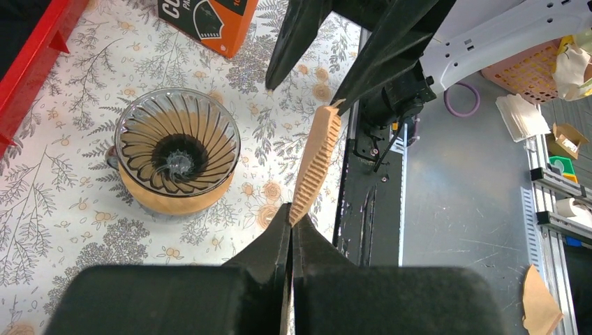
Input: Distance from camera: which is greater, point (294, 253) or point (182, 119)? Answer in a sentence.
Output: The more distant is point (182, 119).
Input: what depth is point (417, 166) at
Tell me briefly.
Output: Approximately 23.6 inches.
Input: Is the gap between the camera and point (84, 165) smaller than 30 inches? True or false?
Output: True.
